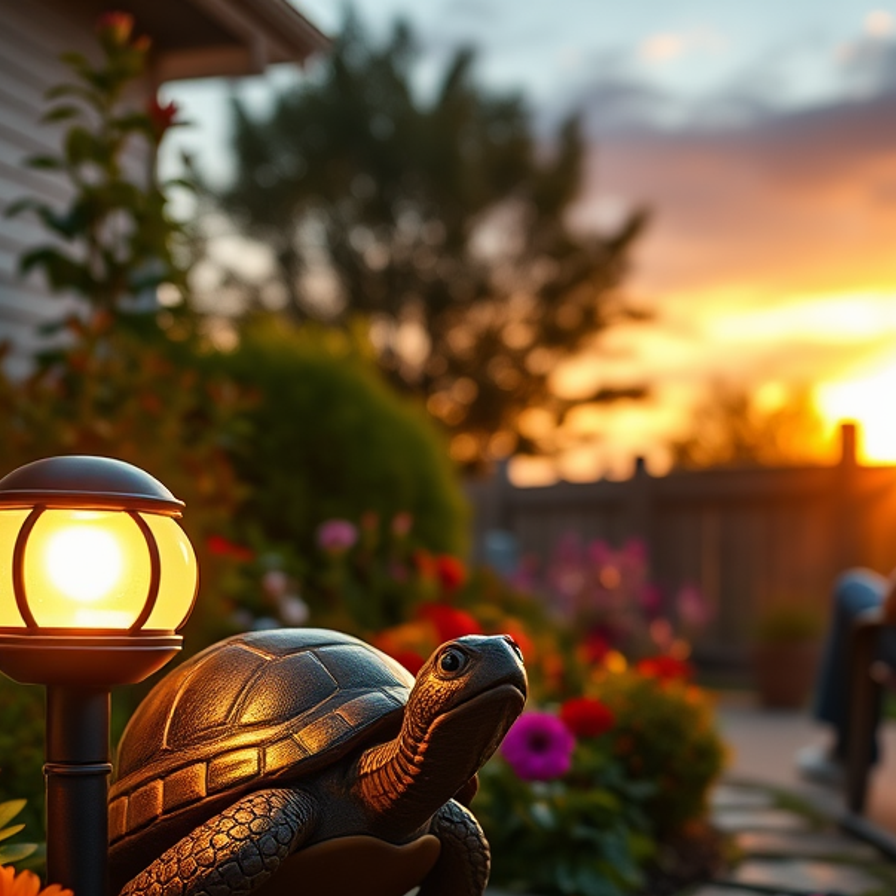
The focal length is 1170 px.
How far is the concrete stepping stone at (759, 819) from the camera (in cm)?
416.4
